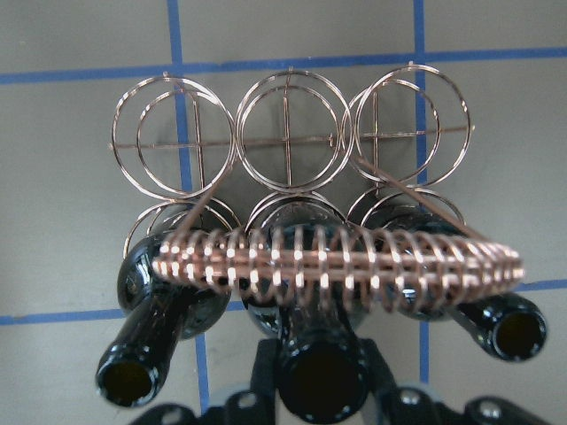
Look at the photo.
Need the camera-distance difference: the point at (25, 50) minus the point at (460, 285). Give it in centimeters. 28
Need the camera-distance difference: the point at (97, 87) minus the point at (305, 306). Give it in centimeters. 24
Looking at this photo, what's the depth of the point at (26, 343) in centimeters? 42
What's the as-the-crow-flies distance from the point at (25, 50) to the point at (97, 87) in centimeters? 7
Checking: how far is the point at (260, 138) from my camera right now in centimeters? 40
